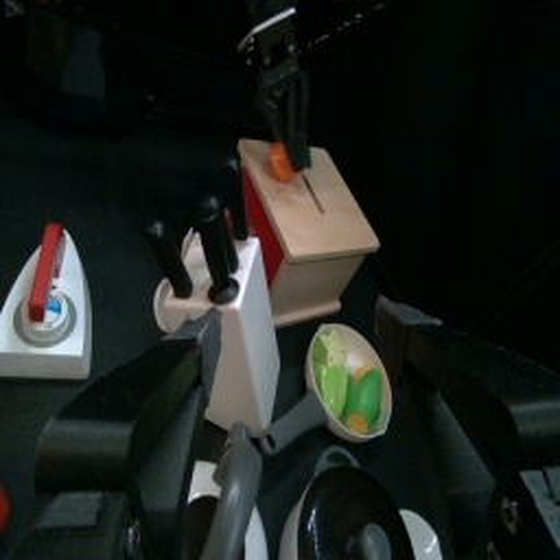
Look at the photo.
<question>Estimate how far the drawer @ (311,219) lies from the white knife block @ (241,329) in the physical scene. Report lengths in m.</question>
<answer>The direct distance between the white knife block @ (241,329) and the drawer @ (311,219) works out to 0.171 metres.</answer>
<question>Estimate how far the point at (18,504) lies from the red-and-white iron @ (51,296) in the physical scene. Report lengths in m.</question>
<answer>The direct distance between the red-and-white iron @ (51,296) and the point at (18,504) works out to 0.126 metres.</answer>
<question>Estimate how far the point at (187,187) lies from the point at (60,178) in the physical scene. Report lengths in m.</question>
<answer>The direct distance between the point at (60,178) and the point at (187,187) works out to 0.167 metres.</answer>
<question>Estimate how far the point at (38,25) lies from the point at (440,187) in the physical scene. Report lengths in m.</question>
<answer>The direct distance between the point at (440,187) and the point at (38,25) works out to 0.600 metres.</answer>
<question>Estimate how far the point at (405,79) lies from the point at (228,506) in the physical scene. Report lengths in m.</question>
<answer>The direct distance between the point at (228,506) and the point at (405,79) works out to 0.533 metres.</answer>
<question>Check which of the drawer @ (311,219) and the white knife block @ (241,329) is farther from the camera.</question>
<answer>Of the drawer @ (311,219) and the white knife block @ (241,329), the camera is farther from the drawer.</answer>
